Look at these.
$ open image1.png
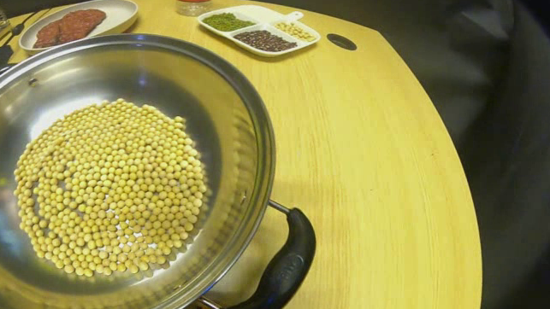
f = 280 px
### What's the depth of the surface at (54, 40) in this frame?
288 millimeters

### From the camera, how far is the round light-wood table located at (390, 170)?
289 millimeters

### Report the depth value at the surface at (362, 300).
193 millimeters

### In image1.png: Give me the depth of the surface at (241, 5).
451 millimeters

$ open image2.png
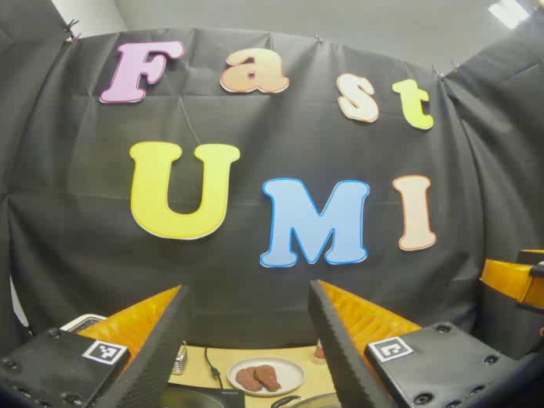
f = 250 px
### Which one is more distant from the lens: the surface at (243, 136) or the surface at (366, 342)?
the surface at (243, 136)

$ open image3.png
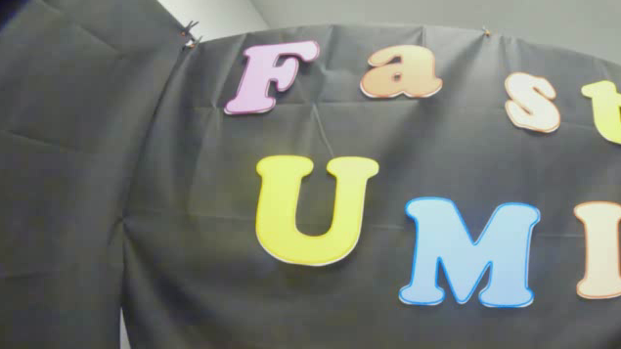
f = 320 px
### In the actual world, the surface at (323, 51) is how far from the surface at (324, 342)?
1124 millimeters

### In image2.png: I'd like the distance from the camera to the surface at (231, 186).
735 millimeters

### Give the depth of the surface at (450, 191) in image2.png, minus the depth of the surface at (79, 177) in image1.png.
676 millimeters

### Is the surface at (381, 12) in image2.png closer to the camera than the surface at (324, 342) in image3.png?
nope

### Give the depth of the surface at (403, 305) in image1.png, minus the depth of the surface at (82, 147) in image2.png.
-439 millimeters

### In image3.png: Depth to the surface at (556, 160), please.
686 millimeters

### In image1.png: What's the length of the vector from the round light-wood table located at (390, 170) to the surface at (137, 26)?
441 millimeters

